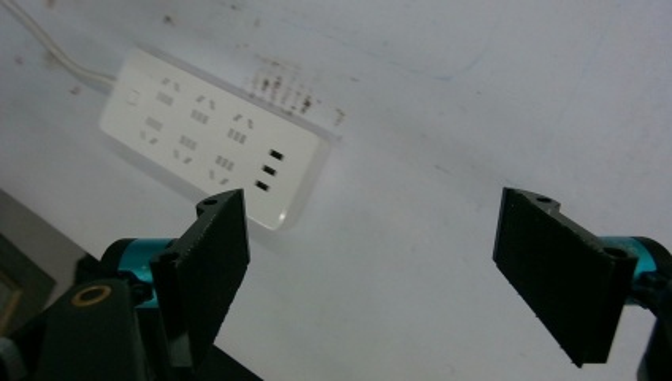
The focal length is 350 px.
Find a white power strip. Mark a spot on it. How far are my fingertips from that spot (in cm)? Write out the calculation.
Where the fingertips would meet: pixel (362, 210), depth ≈ 11.2 cm
White power strip: pixel (225, 143), depth ≈ 29.2 cm
Ahead = object depth - fingertip depth = 29.2 - 11.2 = 18.0 cm
Right of the fingertips ≈ -10.2 cm
Down from the fingertips ≈ -4.6 cm
Straight-line distance = √(ahead² + right² + down²) = √(18.0² + (-10.2)² + (-4.6)²) = 21.2 cm
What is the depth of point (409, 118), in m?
0.281
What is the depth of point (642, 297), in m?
0.067
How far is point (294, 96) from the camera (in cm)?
30.8
